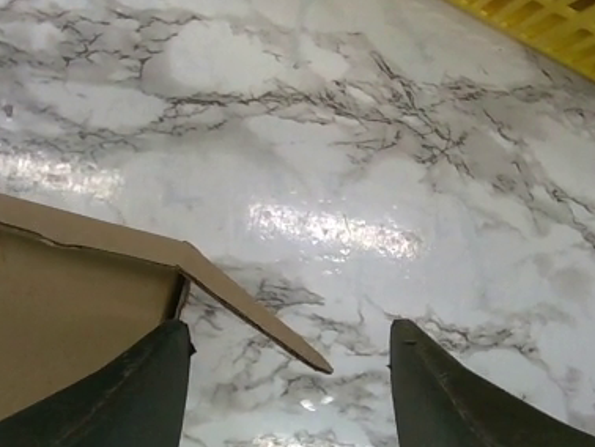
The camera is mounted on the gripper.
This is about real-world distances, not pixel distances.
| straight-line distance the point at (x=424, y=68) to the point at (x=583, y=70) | 100 millimeters |
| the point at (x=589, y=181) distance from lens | 401 millimeters |
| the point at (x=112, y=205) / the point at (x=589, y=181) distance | 301 millimeters |
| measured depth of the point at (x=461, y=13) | 394 millimeters |
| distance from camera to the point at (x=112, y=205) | 355 millimeters |
